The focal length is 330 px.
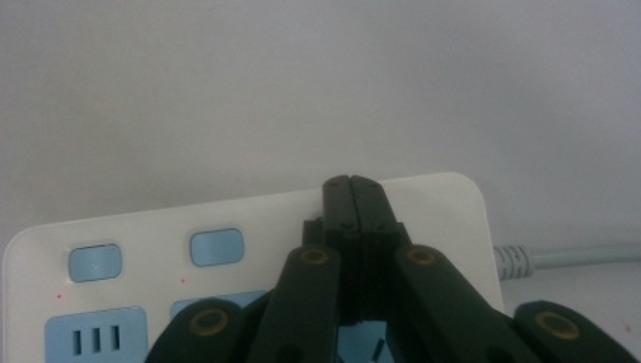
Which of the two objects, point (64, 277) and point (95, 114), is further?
point (95, 114)

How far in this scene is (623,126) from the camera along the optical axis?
0.144 metres

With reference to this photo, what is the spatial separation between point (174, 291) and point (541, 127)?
0.532 ft

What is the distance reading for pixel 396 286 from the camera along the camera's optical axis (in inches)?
2.77

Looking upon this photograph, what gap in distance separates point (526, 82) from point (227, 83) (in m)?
0.135

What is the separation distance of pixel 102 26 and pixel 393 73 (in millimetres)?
137

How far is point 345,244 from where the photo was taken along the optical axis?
7.7 cm

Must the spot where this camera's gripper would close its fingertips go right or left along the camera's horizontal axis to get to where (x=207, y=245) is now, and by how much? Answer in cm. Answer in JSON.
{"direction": "left", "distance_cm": 4.7}

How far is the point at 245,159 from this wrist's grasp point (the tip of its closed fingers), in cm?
5.5

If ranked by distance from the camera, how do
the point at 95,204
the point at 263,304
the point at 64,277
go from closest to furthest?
the point at 263,304
the point at 64,277
the point at 95,204

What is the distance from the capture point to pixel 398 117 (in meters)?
0.146

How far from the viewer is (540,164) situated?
14.3cm

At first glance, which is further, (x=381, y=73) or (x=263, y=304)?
(x=381, y=73)

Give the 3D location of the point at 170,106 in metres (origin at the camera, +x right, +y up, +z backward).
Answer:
(-0.067, 0.034, -0.147)

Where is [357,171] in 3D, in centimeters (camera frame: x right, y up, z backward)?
(1.6, 0.4, -14.4)

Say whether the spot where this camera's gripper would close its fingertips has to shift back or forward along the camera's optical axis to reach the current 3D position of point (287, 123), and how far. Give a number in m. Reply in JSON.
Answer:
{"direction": "forward", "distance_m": 0.034}

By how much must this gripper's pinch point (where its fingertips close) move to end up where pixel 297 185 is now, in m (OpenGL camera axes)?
(-0.019, 0.005, -0.031)

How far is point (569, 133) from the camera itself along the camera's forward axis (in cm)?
14.4

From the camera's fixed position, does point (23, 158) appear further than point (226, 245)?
Yes

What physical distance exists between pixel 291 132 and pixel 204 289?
73mm

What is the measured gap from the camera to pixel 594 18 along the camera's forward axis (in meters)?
0.150

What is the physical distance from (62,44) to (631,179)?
26.2cm

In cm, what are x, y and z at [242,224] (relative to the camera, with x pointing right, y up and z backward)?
(-2.6, -1.5, -11.1)

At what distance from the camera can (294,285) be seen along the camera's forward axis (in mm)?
63

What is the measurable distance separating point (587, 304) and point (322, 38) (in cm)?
16.0

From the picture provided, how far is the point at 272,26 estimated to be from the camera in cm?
15.1

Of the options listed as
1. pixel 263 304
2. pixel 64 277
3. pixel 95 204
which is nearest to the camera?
pixel 263 304
